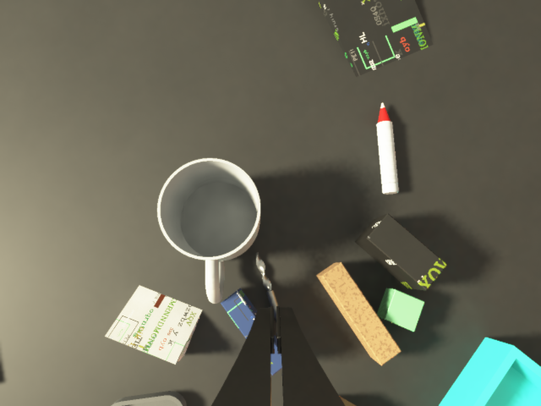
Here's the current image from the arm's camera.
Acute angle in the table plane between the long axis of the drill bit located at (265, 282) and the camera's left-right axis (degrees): 71
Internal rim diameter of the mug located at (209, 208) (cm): 7
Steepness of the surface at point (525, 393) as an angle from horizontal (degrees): 0
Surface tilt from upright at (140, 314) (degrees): 49
